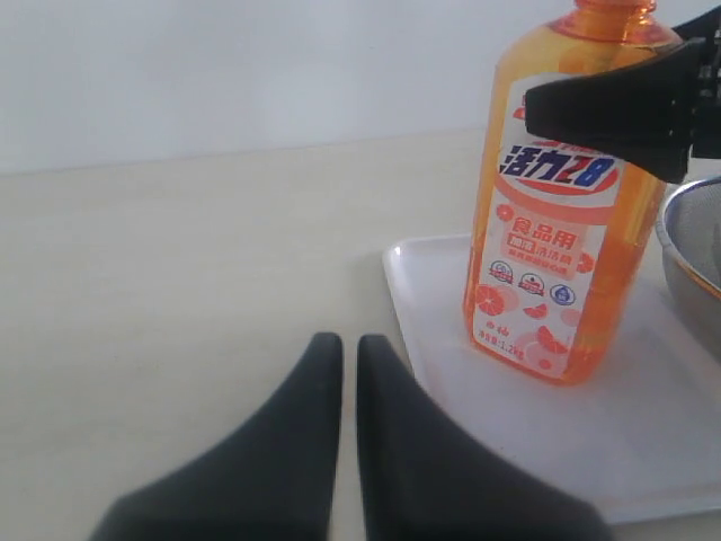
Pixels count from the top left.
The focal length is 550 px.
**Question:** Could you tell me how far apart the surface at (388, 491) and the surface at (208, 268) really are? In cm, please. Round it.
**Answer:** 44 cm.

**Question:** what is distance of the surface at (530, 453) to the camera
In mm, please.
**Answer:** 318 mm.

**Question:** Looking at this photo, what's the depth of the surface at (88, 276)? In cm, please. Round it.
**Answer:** 48 cm.

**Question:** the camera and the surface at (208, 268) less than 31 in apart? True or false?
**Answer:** True.

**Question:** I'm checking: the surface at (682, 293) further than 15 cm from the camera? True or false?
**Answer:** True.

